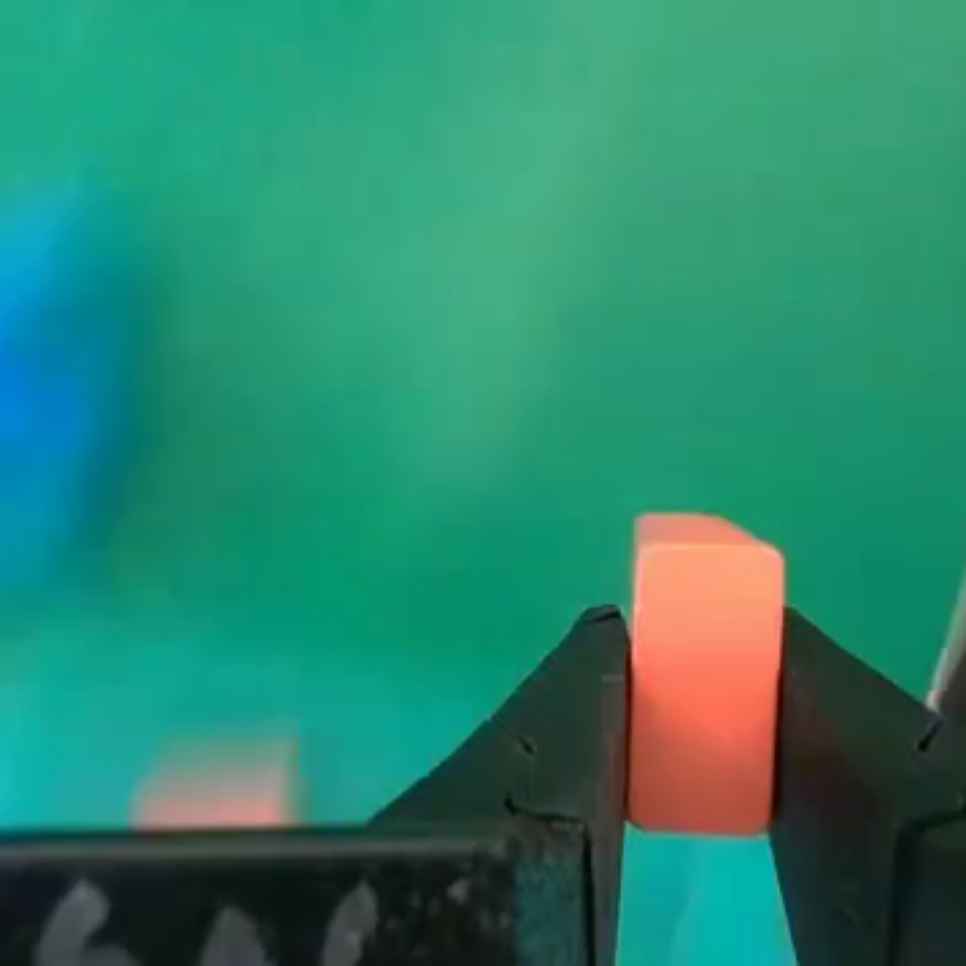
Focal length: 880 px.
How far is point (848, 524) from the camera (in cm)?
26.3
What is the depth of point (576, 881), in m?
0.052
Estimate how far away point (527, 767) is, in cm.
6.6
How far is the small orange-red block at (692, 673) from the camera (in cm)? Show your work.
Actual size ≈ 1.5 cm
Edge pixels: (629, 673), (780, 675)
Apparent size = √((780 - 629)² + (675 - 673)²) = 151 px
Depth = focal length × actual size / apparent size = 880 × 1.5 / 151 = 8.7 cm
